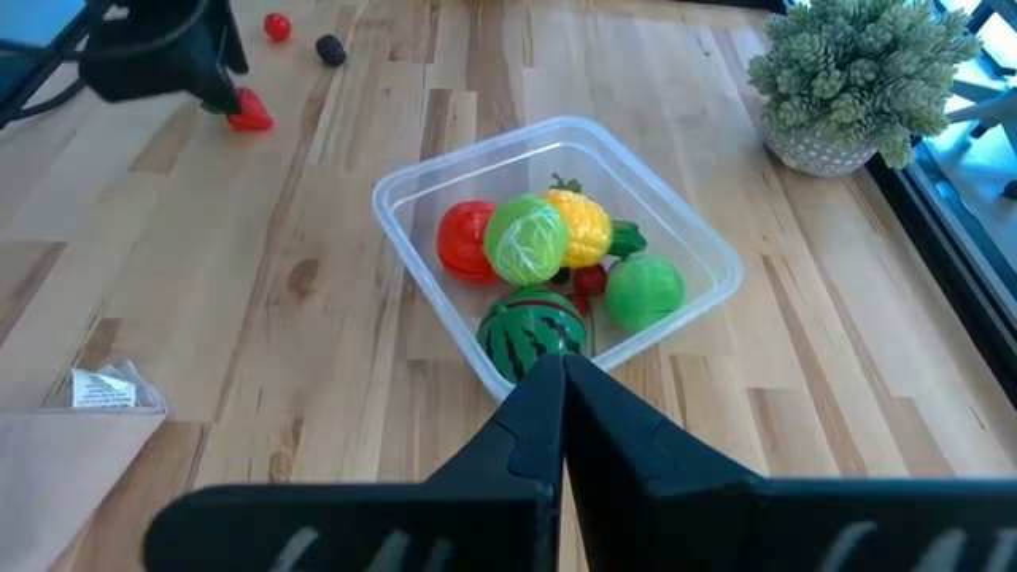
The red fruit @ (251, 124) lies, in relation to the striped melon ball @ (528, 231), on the left side of it in the image.
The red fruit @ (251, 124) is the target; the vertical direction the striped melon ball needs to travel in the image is up.
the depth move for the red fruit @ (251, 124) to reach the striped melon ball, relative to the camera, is closer
